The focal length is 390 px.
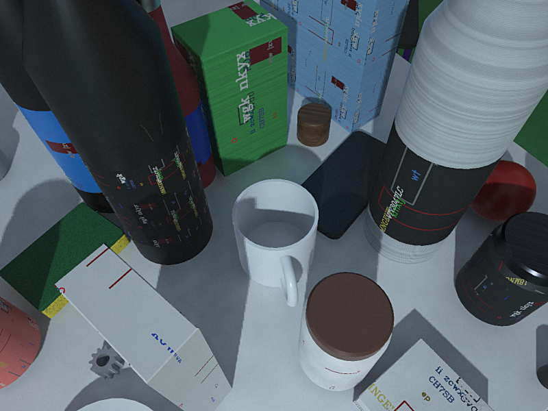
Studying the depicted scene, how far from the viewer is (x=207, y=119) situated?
42.9cm

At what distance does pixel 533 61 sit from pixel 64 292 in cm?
29.6

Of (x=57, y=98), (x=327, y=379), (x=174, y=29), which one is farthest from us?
(x=174, y=29)

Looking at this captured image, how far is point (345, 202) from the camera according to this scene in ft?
1.488

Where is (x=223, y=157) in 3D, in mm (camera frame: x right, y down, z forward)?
(-59, -57, 460)

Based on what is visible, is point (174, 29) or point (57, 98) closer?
point (57, 98)

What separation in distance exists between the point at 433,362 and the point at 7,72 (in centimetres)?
41.5

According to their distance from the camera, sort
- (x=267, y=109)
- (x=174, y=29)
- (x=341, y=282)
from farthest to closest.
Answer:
1. (x=267, y=109)
2. (x=174, y=29)
3. (x=341, y=282)

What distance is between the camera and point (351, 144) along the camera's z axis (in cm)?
50.5

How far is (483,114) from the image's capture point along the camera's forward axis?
24.8 cm

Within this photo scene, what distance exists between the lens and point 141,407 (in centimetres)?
32.0

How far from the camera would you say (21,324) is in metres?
0.346

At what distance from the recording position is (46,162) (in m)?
0.509

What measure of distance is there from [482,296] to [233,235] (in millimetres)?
253

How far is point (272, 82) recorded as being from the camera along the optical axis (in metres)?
0.423

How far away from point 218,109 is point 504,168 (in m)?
0.300

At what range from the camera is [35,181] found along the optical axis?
0.491 m

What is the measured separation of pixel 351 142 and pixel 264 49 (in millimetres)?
179

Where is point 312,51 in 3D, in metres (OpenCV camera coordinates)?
(0.048, -0.197, 0.500)

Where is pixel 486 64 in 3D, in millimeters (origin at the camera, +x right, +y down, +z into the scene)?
(122, -81, 225)

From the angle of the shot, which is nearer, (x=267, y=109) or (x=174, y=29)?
(x=174, y=29)

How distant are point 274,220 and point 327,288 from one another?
16.9 centimetres

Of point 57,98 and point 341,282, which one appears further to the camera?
point 341,282
